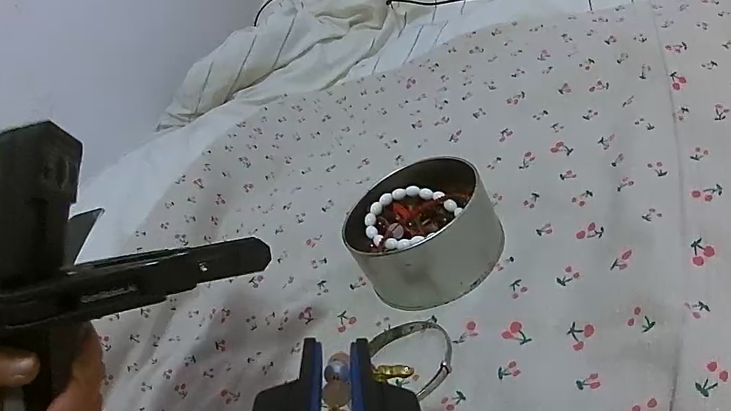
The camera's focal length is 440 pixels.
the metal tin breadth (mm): 89
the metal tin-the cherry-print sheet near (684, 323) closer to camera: cherry-print sheet
